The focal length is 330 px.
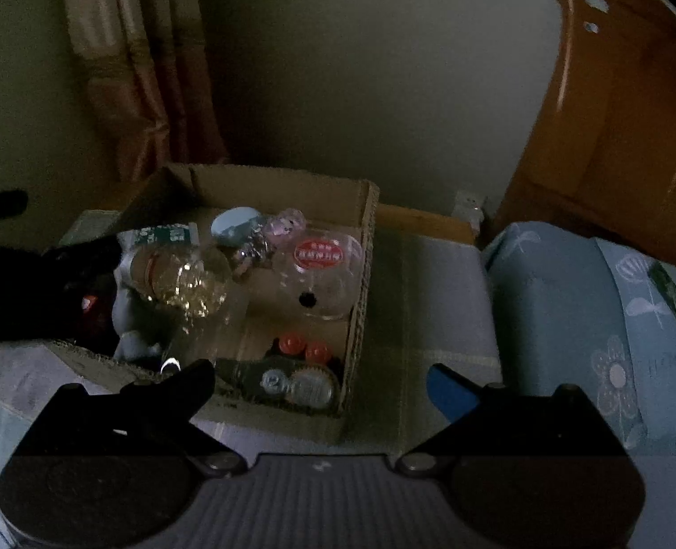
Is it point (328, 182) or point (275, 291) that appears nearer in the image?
point (275, 291)

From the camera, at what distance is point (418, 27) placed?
55.7cm

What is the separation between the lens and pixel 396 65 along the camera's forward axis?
0.637 metres

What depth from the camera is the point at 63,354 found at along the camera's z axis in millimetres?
193

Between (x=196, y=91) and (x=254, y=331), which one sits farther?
(x=196, y=91)

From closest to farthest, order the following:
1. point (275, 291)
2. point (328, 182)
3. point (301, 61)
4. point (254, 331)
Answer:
point (254, 331)
point (275, 291)
point (328, 182)
point (301, 61)

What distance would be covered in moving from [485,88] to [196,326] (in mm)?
760

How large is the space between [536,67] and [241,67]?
71.0cm

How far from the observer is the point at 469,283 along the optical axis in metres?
0.359

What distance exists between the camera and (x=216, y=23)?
59.8 centimetres

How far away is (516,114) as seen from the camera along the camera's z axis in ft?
2.117

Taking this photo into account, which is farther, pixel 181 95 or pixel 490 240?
pixel 490 240

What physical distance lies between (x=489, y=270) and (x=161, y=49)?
2.678 feet

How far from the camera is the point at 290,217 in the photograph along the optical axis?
335mm

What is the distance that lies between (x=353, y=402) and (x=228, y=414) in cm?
10.4

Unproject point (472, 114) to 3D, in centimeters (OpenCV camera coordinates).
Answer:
(32.5, -38.4, 68.2)

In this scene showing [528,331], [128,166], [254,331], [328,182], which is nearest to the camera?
[254,331]

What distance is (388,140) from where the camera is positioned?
31.04 inches

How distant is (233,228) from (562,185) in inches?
24.23

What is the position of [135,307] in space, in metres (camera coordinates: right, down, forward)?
(-0.158, 0.024, 0.223)

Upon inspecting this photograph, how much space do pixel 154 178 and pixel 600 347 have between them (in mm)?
706

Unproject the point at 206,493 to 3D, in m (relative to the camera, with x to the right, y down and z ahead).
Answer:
(-0.021, 0.036, 0.042)

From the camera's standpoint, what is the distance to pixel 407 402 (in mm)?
264
